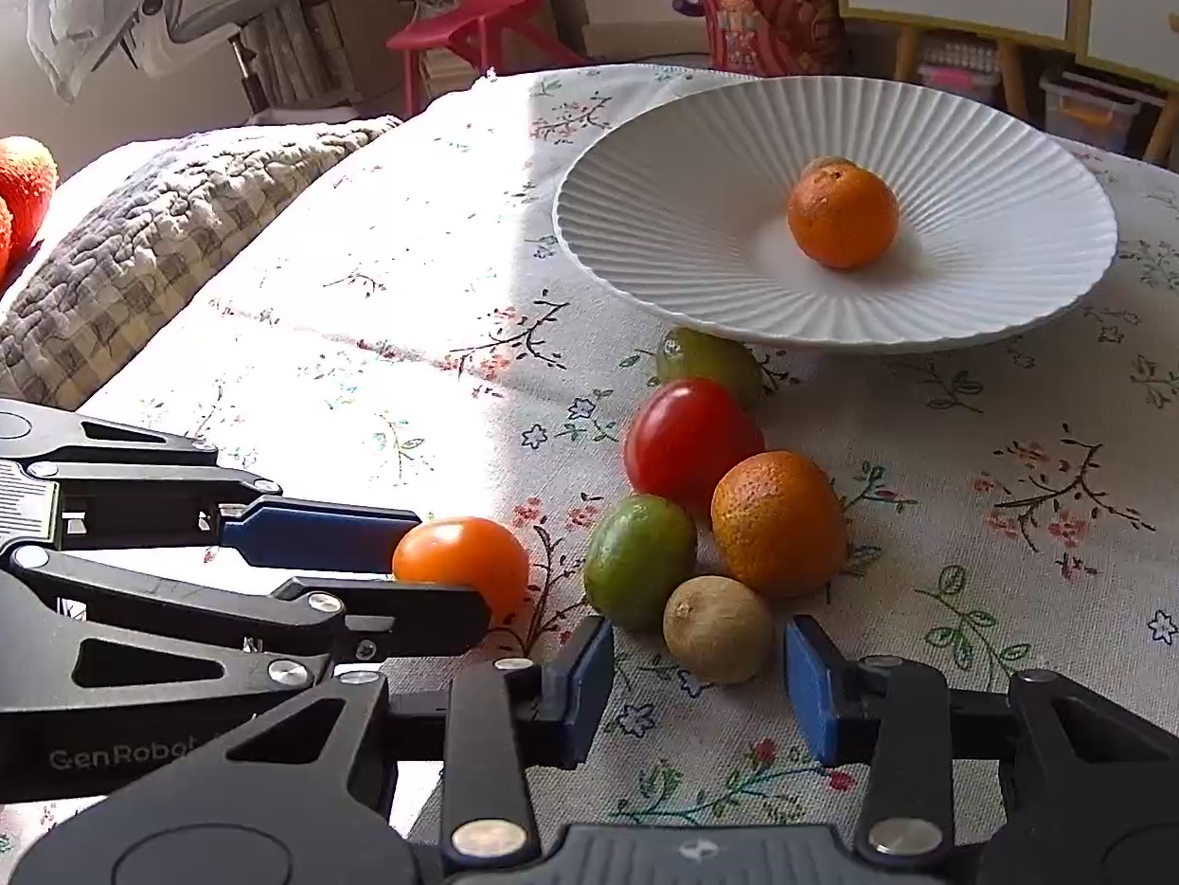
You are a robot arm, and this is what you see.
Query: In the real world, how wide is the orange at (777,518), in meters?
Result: 0.031 meters
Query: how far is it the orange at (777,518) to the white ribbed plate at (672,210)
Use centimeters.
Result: 16.3 centimeters
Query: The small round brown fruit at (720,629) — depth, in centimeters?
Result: 15.4 centimeters
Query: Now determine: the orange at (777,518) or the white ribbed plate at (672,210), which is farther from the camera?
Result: the white ribbed plate
